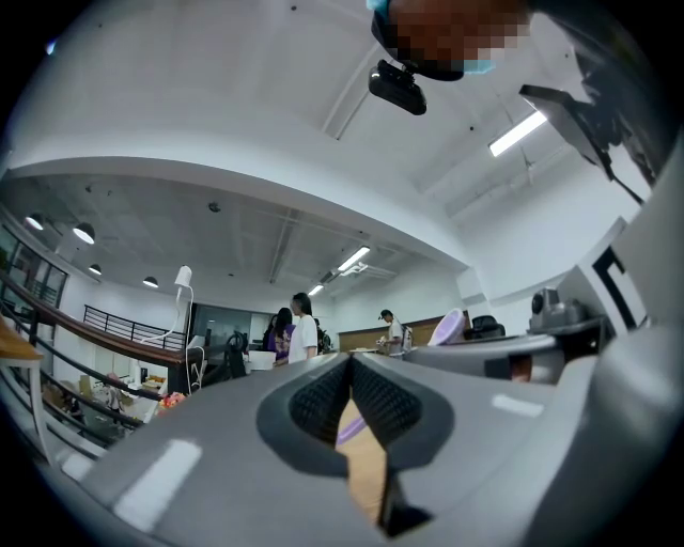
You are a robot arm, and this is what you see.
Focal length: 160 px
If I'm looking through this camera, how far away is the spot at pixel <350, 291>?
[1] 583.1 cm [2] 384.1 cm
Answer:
1
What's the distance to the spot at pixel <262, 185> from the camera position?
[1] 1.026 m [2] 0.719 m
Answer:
1
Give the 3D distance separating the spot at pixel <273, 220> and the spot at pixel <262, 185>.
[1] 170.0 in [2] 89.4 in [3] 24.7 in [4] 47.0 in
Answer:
2
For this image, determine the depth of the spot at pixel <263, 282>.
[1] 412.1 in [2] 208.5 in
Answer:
2
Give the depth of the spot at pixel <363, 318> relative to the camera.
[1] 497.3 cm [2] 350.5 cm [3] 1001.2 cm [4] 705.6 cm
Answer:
1
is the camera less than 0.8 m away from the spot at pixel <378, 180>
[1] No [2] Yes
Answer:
1
